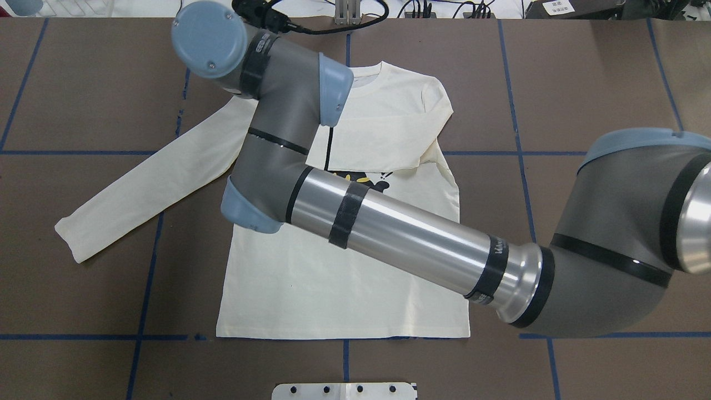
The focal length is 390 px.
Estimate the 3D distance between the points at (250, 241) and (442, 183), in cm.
43.6
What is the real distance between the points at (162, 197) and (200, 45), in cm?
55.1
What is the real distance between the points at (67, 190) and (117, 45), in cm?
40.2
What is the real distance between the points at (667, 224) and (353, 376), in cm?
57.0
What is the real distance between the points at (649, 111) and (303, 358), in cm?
98.5
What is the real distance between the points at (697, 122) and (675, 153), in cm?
78.0
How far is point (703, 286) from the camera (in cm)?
79.7
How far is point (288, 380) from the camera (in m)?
0.725
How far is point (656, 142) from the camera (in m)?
0.377
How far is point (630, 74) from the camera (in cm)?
98.2
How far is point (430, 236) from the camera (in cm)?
41.5
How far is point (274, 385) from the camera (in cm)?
72.2
